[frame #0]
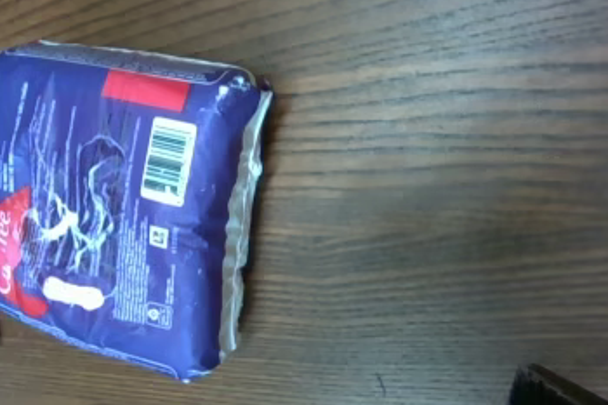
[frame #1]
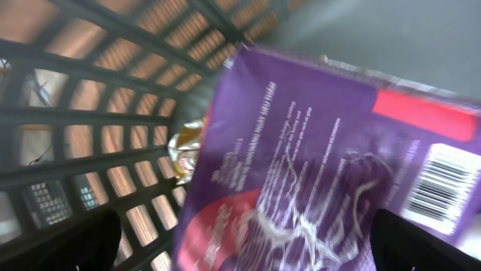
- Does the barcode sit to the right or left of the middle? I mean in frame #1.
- right
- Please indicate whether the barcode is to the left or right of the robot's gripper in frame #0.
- left
